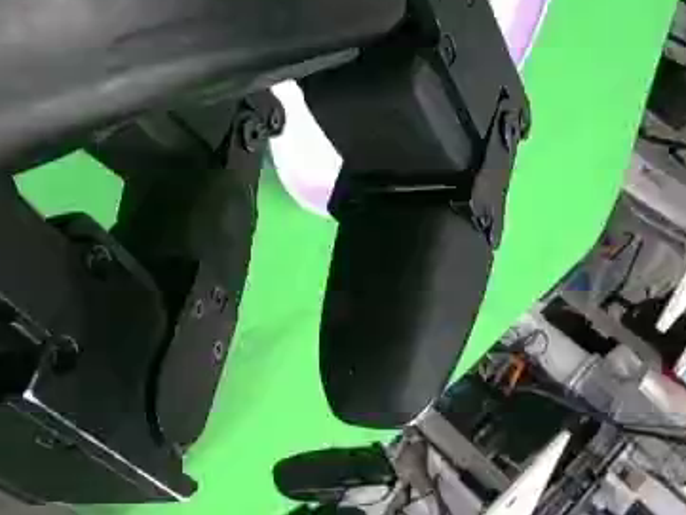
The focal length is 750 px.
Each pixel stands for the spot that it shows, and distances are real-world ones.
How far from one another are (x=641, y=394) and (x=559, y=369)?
1.055 feet

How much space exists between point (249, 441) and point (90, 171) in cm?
29.0

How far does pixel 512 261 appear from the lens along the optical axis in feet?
2.323

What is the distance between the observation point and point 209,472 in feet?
1.701

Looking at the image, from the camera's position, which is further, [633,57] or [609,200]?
[609,200]

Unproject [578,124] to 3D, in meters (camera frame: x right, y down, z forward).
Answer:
(0.203, -0.115, 0.627)

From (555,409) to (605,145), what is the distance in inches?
94.73

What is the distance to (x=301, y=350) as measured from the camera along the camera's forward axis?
506 millimetres

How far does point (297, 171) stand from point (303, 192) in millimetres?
13

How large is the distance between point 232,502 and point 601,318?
276.4 centimetres

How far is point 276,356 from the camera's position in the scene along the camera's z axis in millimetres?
488

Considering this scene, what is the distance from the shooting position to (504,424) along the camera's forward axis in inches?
110.59

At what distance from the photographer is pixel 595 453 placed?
3.105 m

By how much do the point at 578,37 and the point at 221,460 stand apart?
39.1cm

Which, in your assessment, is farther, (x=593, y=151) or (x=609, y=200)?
(x=609, y=200)

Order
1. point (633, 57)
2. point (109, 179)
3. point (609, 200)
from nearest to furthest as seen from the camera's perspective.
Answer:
point (109, 179) → point (633, 57) → point (609, 200)

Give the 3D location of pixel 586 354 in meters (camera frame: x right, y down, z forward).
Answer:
(0.951, 0.381, 2.864)

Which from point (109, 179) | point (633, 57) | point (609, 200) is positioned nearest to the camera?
point (109, 179)

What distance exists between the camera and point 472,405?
111.41 inches

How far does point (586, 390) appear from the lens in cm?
289.5

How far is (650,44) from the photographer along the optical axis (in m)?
0.640

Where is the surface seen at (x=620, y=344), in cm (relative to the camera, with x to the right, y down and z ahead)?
(112.8, 35.8, 296.4)
